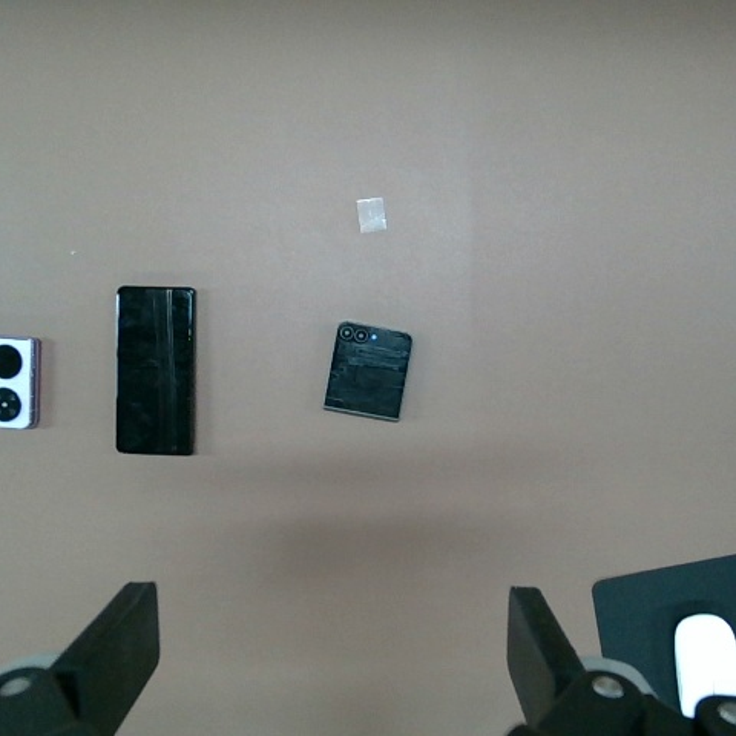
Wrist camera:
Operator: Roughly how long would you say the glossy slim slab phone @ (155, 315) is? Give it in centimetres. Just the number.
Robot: 15.3
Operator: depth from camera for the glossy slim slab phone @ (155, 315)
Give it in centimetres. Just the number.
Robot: 54.3
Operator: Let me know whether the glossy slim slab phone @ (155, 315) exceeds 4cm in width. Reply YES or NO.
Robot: YES
